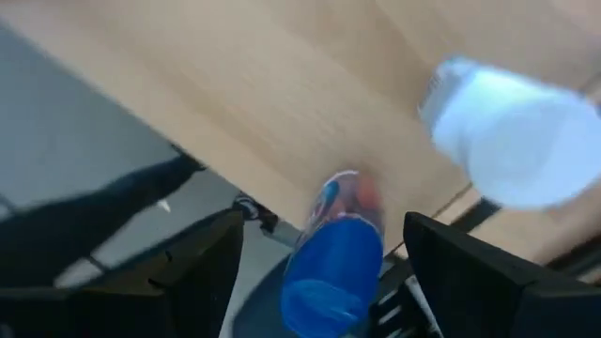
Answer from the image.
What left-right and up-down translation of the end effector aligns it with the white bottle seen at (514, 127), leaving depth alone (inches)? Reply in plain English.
You'd go 2.3 inches right and 1.4 inches up.

